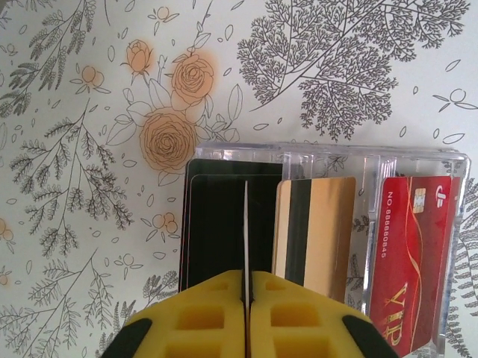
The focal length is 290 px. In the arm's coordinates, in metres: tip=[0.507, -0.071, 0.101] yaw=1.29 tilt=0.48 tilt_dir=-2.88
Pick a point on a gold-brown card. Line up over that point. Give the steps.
Gold-brown card: pixel (314, 208)
Where the gripper would land: (259, 266)
Error right in the image ≈ 0.020 m
Error up in the image ≈ 0.021 m
Image right, in the arm's axes = (cos(yaw), sin(yaw)) = (cos(1.29), sin(1.29)) = (0.277, 0.961)
Image up, in the arm's axes = (-sin(yaw), cos(yaw)) = (-0.961, 0.277)
Move = error right × image right + error up × image up = 0.020 × (0.277, 0.961) + 0.021 × (-0.961, 0.277) = (-0.015, 0.025) m
Target = tip + move = (0.507, -0.071) + (-0.015, 0.025) = (0.492, -0.046) m
Distance to move = √((-0.015)² + 0.025²) = 0.029 m
Lined up already (within 0.02 m)? 0.029 ≥ 0.02, so no
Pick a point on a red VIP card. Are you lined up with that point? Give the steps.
Red VIP card: pixel (419, 204)
Where the gripper would land: (259, 266)
Error right in the image ≈ 0.064 m
Error up in the image ≈ 0.020 m
Image right, in the arm's axes = (cos(yaw), sin(yaw)) = (cos(1.29), sin(1.29)) = (0.277, 0.961)
Image up, in the arm's axes = (-sin(yaw), cos(yaw)) = (-0.961, 0.277)
Move = error right × image right + error up × image up = 0.064 × (0.277, 0.961) + 0.020 × (-0.961, 0.277) = (-0.001, 0.067) m
Target = tip + move = (0.507, -0.071) + (-0.001, 0.067) = (0.506, -0.004) m
Distance to move = √((-0.001)² + 0.067²) = 0.067 m
Lined up (within 0.02 m)? 0.067 ≥ 0.02, so no
